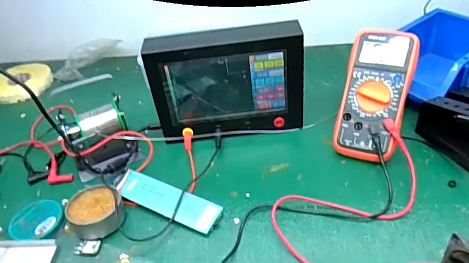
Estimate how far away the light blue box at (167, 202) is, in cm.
49.0
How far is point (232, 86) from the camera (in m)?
0.515
